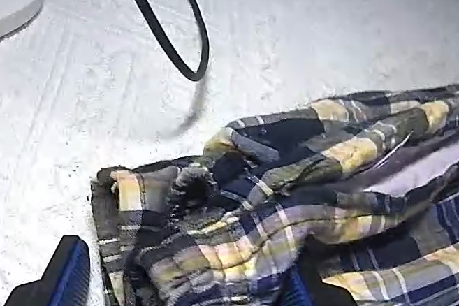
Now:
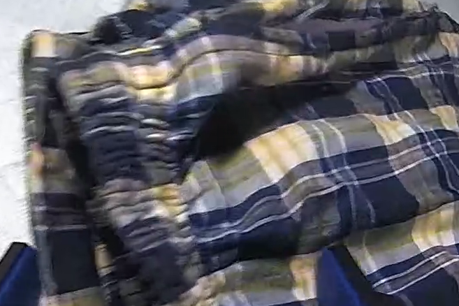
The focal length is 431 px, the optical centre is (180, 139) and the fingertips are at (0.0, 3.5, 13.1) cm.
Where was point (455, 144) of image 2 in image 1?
out of view
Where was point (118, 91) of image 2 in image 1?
[208, 277]
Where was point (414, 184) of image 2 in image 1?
out of view
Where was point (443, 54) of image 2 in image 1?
out of view
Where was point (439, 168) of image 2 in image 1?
out of view
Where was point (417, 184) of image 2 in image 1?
out of view
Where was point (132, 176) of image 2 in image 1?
out of view
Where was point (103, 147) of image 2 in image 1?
out of view
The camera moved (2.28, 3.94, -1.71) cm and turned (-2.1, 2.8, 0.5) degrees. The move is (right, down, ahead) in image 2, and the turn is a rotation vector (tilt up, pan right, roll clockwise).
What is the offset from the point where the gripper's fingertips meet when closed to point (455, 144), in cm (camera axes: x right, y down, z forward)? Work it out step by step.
Match in image 1: out of view, so can't triangulate
Depth by eye ≈ 15.8 cm
Right of the camera ≈ 11.8 cm
Down from the camera ≈ 0.2 cm
Offset = (right, down, depth) - fingertips = (11.8, 0.2, 15.8) - (0.0, 3.5, 13.1) = (11.8, -3.3, 2.7) cm
Between the fingers? no
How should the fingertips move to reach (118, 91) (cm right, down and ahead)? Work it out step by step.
Match in image 1: (208, 277)
Lens distortion: small
Without the rotation = (208, 277) rotated by (2.1, -2.8, -0.5) degrees = (188, 259)
Disparity in y = 259 - 91 = 168 px
Pixels from centre = 259 - 139 = 120 px
Depth = (focal length * move down - pixels from centre * move ahead) / disparity = (431 * 3.94 - 120 * (-1.71)) / 168 = (1698.14 - (-205.2)) / 168 = 1903.34 / 168 = 11.3 cm
Right of the camera = (x - centre x) * depth / focal length = (118 - 180) * 11.3 / 431 = -1.6 cm
Down from the camera = (y - centre y) * depth / focal length = (91 - 139) * 11.3 / 431 = -1.3 cm
Offset = (right, down, depth) - fingertips = (-1.6, -1.3, 11.3) - (0.0, 3.5, 13.1) = (-1.6, -4.8, -1.8) cm
Between the fingers? no
